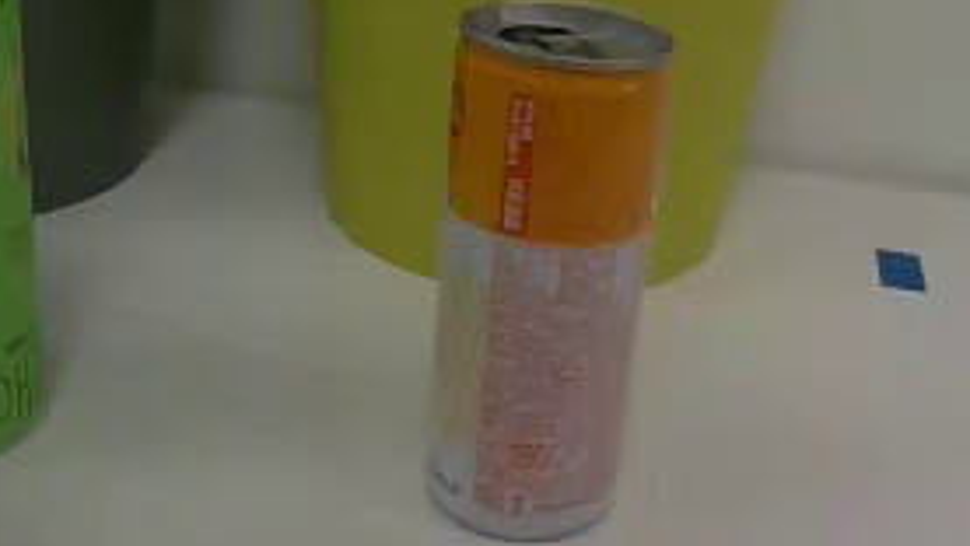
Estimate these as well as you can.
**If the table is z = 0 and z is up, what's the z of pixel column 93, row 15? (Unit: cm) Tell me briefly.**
It's 7.0 centimetres up.

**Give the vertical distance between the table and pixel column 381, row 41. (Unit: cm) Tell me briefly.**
It's 8.3 centimetres up.

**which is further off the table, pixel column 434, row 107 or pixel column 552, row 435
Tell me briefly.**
It's pixel column 434, row 107.

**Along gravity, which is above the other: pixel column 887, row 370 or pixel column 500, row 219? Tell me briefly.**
It's pixel column 500, row 219.

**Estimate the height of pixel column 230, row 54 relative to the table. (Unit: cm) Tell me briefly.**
Its height is 1.7 centimetres.

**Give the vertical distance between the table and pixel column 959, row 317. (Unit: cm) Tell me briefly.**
Its height is 0.0 centimetres.

